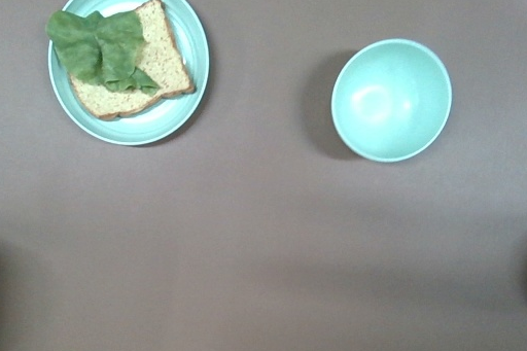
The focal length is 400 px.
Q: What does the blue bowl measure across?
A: 0.137 meters
